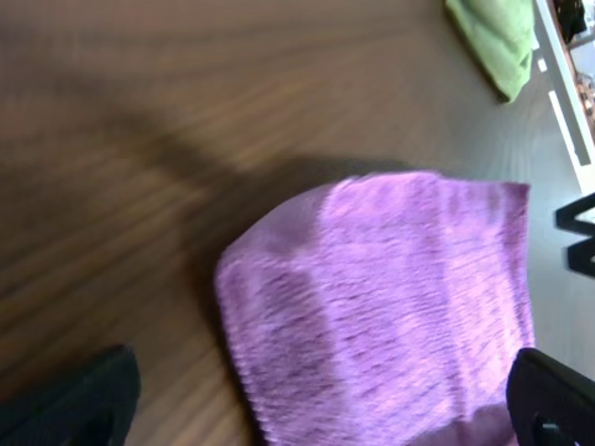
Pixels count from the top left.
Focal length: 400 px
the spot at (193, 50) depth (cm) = 14.3
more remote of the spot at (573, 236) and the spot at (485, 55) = spot at (573, 236)
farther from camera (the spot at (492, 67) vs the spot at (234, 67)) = spot at (492, 67)
